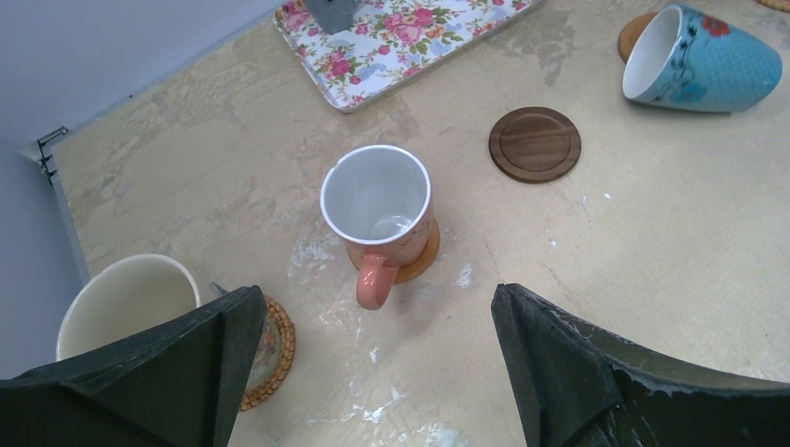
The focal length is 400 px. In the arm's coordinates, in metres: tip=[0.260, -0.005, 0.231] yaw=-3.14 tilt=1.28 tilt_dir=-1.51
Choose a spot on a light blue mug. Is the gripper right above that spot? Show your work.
Light blue mug: at (703, 67)
Spot straight below the gripper: (436, 364)
Gap right in the picture ≈ 0.246 m
Gap up in the picture ≈ 0.231 m
Picture right, in the arm's axes = (cos(yaw), sin(yaw)) = (cos(-3.14), sin(-3.14)) = (-1.000, -0.002)
Picture up, in the arm's axes = (-sin(yaw), cos(yaw)) = (0.002, -1.000)
Move = gap right × picture right + gap up × picture up = 0.246 × (-1.000, -0.002) + 0.231 × (0.002, -1.000) = (-0.246, -0.231) m
New position = tip + move = (0.260, -0.005) + (-0.246, -0.231) = (0.014, -0.236) m
Distance to move = √((-0.246)² + (-0.231)²) = 0.337 m
Lined up (within 0.02 m)? 0.337 ≥ 0.02, so no
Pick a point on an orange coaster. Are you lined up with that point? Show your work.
Orange coaster: at (410, 270)
Spot straight below the gripper: (436, 364)
Gap right in the picture ≈ -0.020 m
Gap up in the picture ≈ 0.082 m
Picture right, in the arm's axes = (cos(yaw), sin(yaw)) = (cos(-3.14), sin(-3.14)) = (-1.000, -0.002)
Picture up, in the arm's axes = (-sin(yaw), cos(yaw)) = (0.002, -1.000)
Move = gap right × picture right + gap up × picture up = -0.020 × (-1.000, -0.002) + 0.082 × (0.002, -1.000) = (0.020, -0.082) m
New position = tip + move = (0.260, -0.005) + (0.020, -0.082) = (0.280, -0.087) m
Distance to move = √(0.020² + (-0.082)²) = 0.084 m
Lined up (within 0.02 m)? 0.084 ≥ 0.02, so no
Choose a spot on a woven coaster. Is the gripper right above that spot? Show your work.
Woven coaster: at (256, 395)
Spot straight below the gripper: (436, 364)
Gap right in the picture ≈ -0.158 m
Gap up in the picture ≈ -0.025 m
Picture right, in the arm's axes = (cos(yaw), sin(yaw)) = (cos(-3.14), sin(-3.14)) = (-1.000, -0.002)
Picture up, in the arm's axes = (-sin(yaw), cos(yaw)) = (0.002, -1.000)
Move = gap right × picture right + gap up × picture up = -0.158 × (-1.000, -0.002) + (-0.025) × (0.002, -1.000) = (0.158, 0.025) m
New position = tip + move = (0.260, -0.005) + (0.158, 0.025) = (0.418, 0.020) m
Distance to move = √(0.158² + 0.025²) = 0.160 m
Lined up (within 0.02 m)? 0.160 ≥ 0.02, so no
